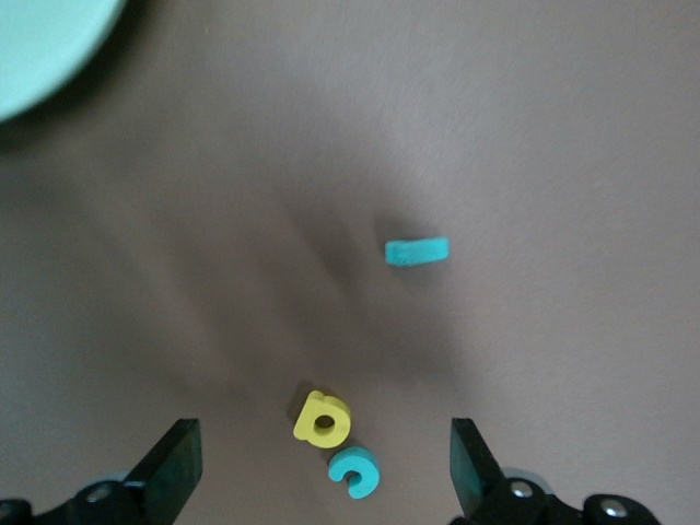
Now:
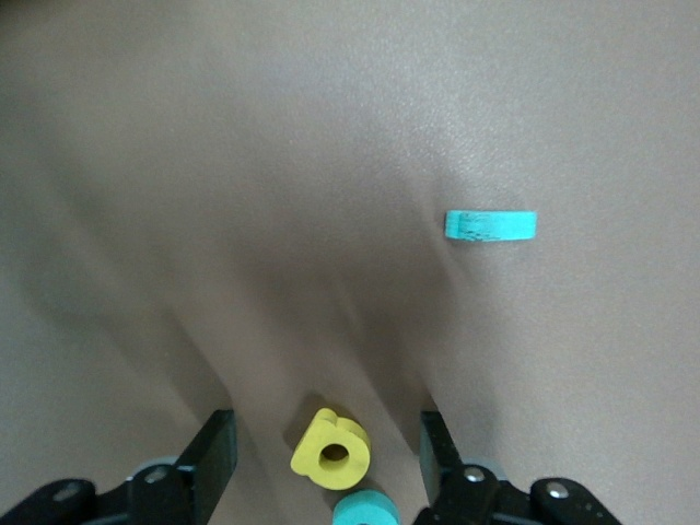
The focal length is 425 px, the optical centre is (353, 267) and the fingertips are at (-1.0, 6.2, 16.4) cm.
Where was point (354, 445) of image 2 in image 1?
[338, 415]
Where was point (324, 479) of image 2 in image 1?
[318, 441]
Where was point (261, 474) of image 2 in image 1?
[272, 441]
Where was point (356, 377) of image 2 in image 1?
[334, 366]
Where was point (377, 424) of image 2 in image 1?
[355, 398]
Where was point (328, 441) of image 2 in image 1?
[319, 413]
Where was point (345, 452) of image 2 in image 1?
[332, 421]
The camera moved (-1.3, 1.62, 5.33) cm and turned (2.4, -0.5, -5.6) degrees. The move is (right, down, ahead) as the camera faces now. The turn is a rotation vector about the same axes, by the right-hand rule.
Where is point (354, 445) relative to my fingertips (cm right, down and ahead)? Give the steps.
In image 1: (338, 415)
Lens distortion: small
With the camera's turn undone = (338, 415) rotated by (-2.4, 0.5, 5.6) degrees = (326, 433)
Shift in x = 326 - 354 = -28 px
Pixels from centre = 326 - 353 = -27 px
Depth = (focal length * move right - pixels from centre * move ahead) / shift = (425 * (-1.3) - (-27) * 5.33) / (-28) = (-552.5 - (-143.91)) / (-28) = -408.59 / (-28) = 14.6 cm
Right of the camera = (x - centre x) * depth / focal length = (354 - 353) * 14.6 / 425 = 0.0 cm
Down from the camera = (y - centre y) * depth / focal length = (445 - 267) * 14.6 / 425 = 6.1 cm
Offset = (right, down, depth) - fingertips = (0.0, 6.1, 14.6) - (-1.0, 6.2, 16.4) = (1.0, -0.1, -1.8) cm
If I closed now, would that point be between the fingertips? yes
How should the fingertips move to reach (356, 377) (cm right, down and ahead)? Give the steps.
In image 1: (334, 366)
Lens distortion: small
With the camera's turn undone = (334, 366) rotated by (-2.4, 0.5, 5.6) degrees = (327, 383)
Shift in x = 327 - 356 = -29 px
Pixels from centre = 327 - 353 = -26 px
Depth = (focal length * move right - pixels from centre * move ahead) / shift = (425 * (-1.3) - (-26) * 5.33) / (-29) = (-552.5 - (-138.58)) / (-29) = -413.92 / (-29) = 14.3 cm
Right of the camera = (x - centre x) * depth / focal length = (356 - 353) * 14.3 / 425 = 0.1 cm
Down from the camera = (y - centre y) * depth / focal length = (377 - 267) * 14.3 / 425 = 3.7 cm
Offset = (right, down, depth) - fingertips = (0.1, 3.7, 14.3) - (-1.0, 6.2, 16.4) = (1.1, -2.5, -2.1) cm
If I closed now, would that point be between the fingertips? no
